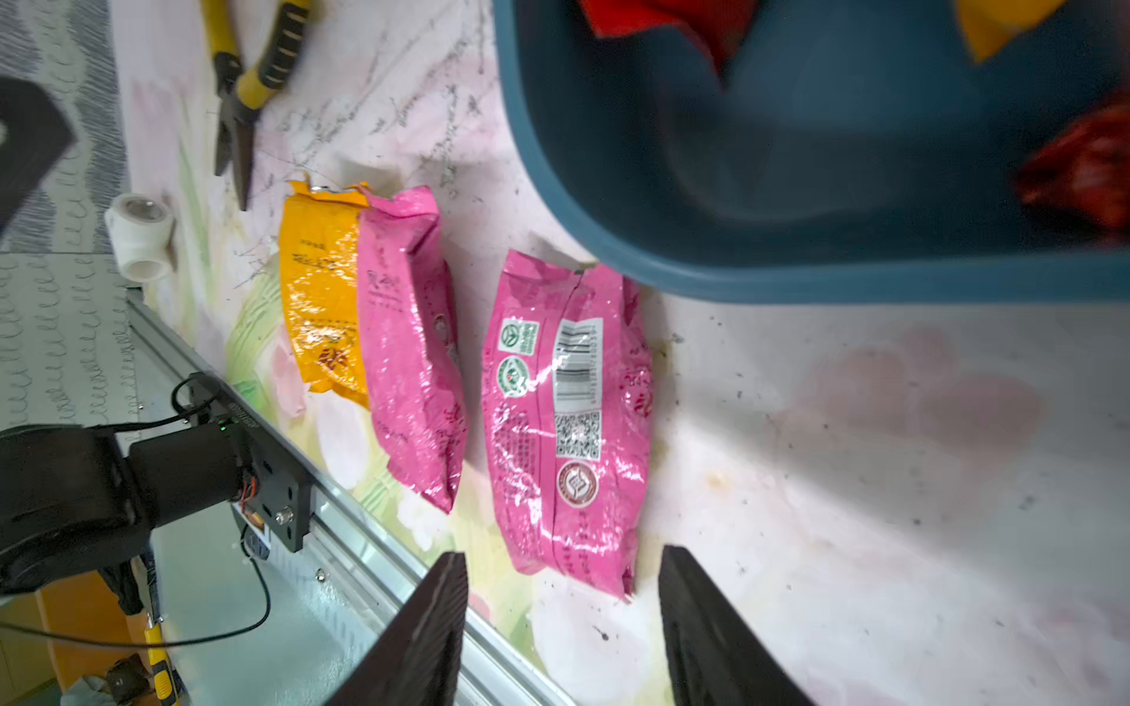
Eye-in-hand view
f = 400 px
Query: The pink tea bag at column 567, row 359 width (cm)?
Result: 6.1
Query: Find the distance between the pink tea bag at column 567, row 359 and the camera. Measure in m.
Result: 0.134
